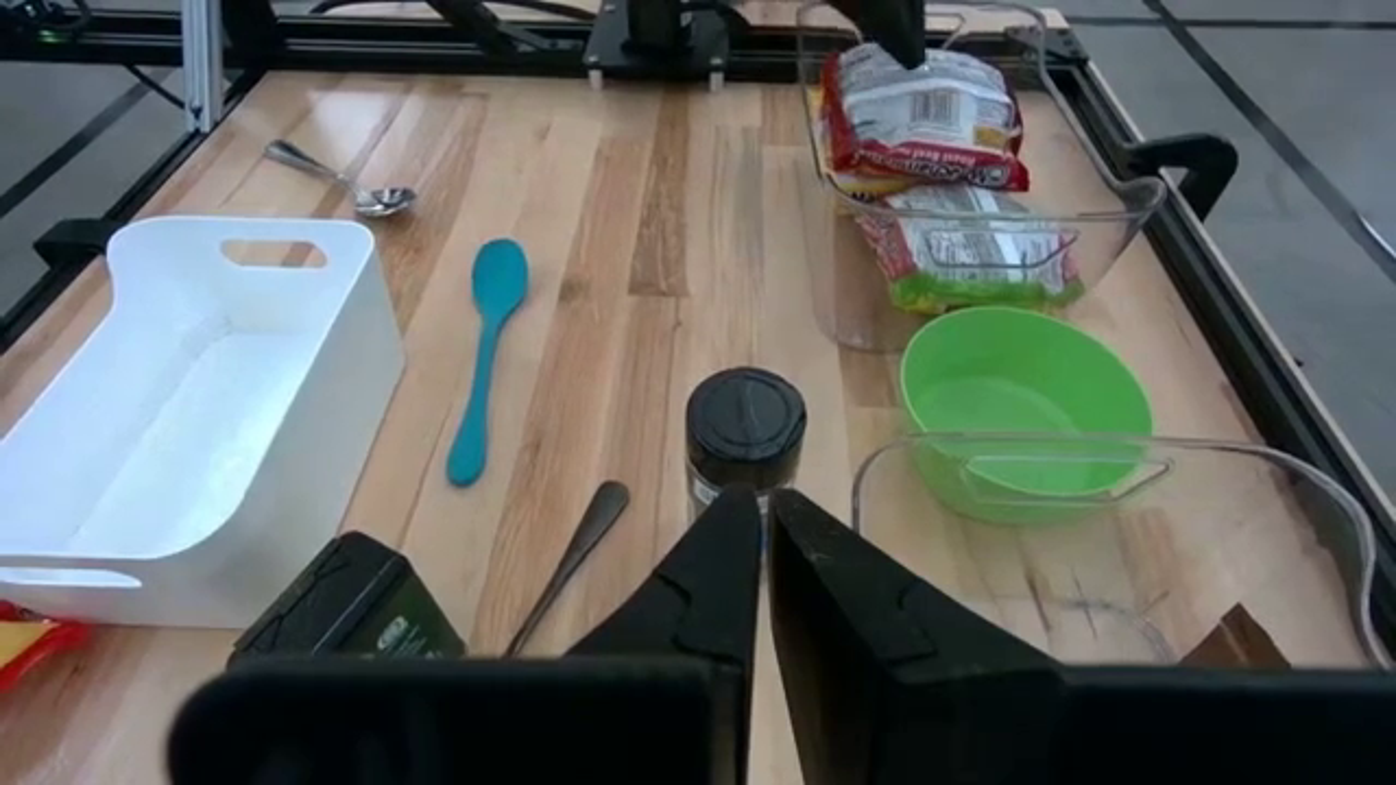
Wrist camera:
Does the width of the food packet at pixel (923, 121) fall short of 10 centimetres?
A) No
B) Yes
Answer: A
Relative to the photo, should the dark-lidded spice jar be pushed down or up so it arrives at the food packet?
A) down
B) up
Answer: B
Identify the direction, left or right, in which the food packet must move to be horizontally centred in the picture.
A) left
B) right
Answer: A
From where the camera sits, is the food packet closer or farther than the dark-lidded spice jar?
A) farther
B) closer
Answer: A
